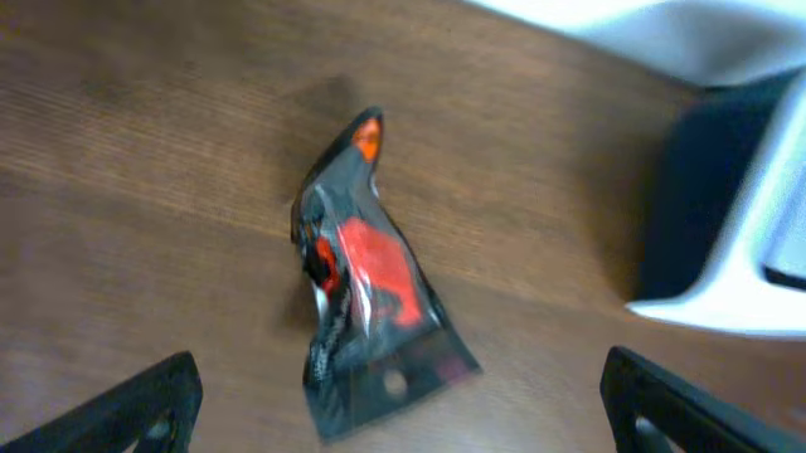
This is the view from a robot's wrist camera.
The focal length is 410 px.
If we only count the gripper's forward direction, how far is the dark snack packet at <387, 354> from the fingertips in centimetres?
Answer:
Approximately 7.0 cm
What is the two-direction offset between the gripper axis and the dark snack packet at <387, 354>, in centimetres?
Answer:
Left by 0.7 cm, down by 6.0 cm
